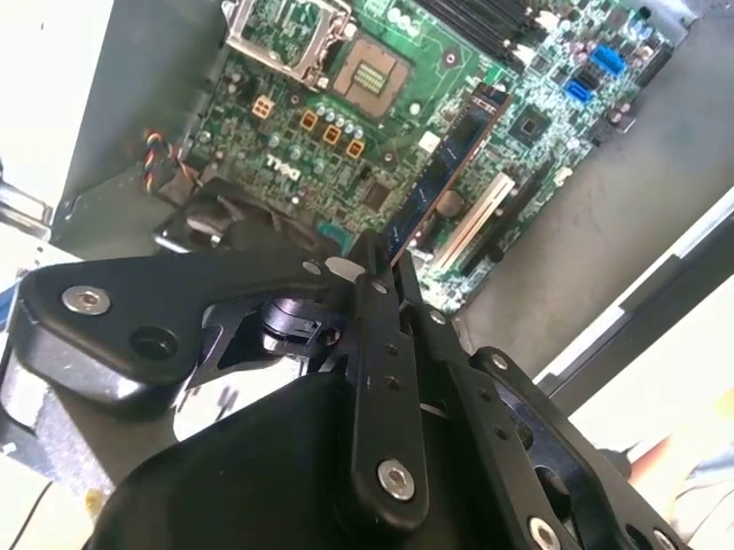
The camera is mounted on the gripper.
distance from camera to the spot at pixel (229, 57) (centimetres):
29.4
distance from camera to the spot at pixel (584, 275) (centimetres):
27.0
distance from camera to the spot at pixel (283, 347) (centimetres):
10.6
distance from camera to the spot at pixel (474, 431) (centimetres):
7.8
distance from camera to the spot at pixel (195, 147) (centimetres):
32.3
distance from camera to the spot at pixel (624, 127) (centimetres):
29.5
